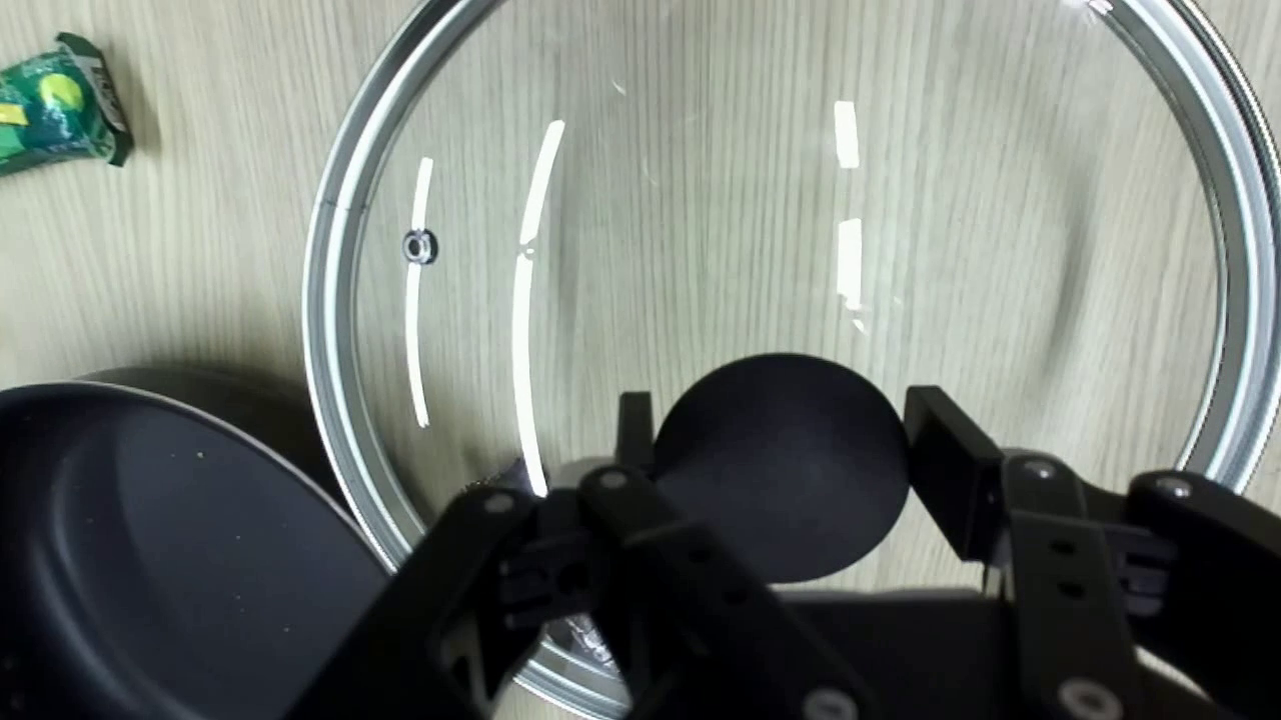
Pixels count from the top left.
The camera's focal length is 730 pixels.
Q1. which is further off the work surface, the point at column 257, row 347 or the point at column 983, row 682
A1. point at column 983, row 682

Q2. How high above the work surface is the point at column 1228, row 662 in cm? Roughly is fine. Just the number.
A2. 19

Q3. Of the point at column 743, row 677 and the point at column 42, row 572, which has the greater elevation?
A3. point at column 743, row 677

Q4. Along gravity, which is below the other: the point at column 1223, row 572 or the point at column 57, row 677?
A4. point at column 57, row 677

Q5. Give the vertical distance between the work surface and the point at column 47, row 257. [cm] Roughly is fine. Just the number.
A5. 0

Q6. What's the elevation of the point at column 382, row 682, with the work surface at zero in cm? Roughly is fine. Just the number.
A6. 23

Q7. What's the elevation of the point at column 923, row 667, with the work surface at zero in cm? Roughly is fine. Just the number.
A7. 22

